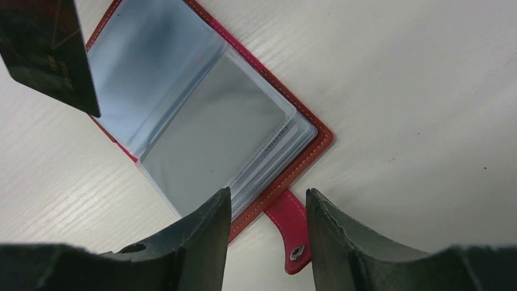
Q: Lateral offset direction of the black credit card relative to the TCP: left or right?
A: Left
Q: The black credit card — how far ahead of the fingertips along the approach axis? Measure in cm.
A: 3.9 cm
